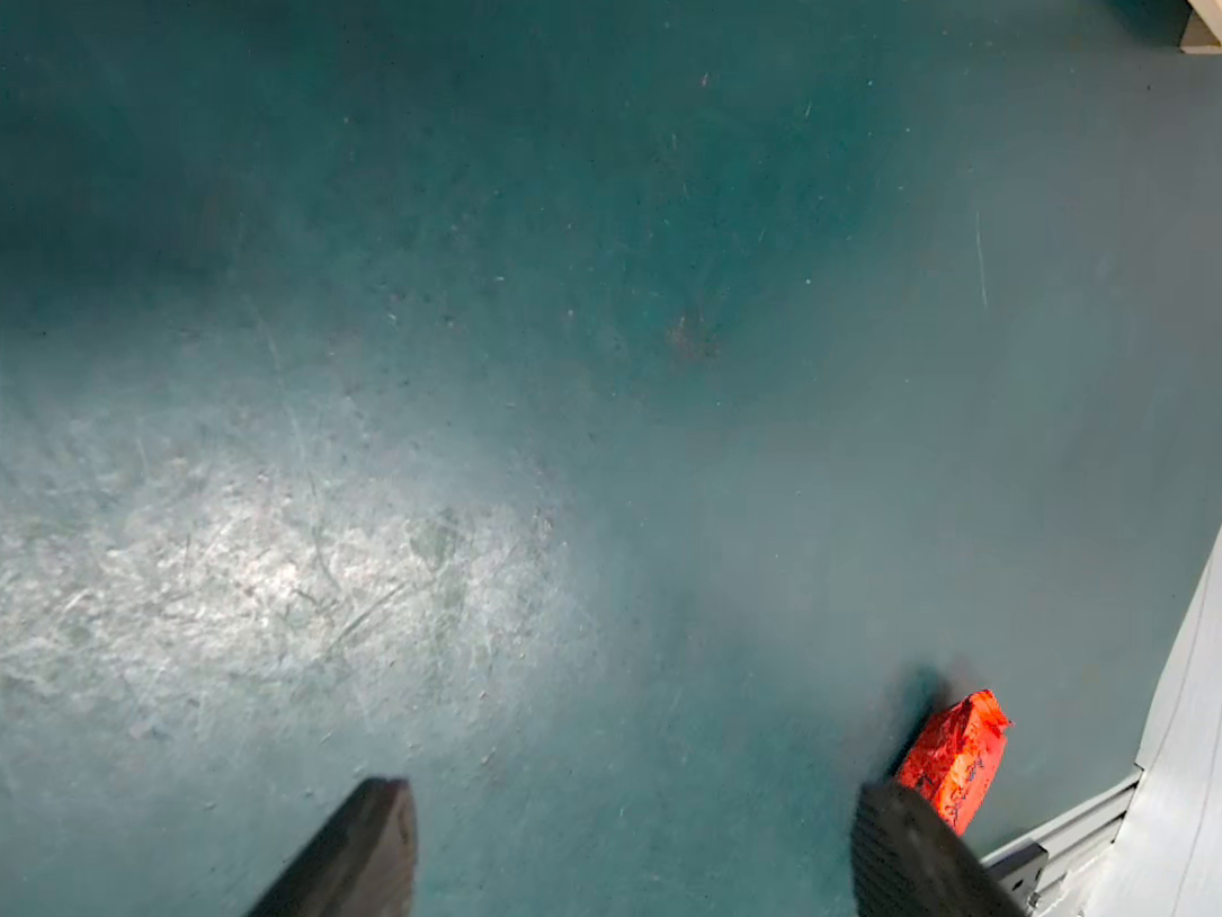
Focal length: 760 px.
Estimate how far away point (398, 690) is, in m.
0.189
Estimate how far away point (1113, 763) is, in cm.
60.7
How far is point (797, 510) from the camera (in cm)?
26.5
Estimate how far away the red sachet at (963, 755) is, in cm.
36.6
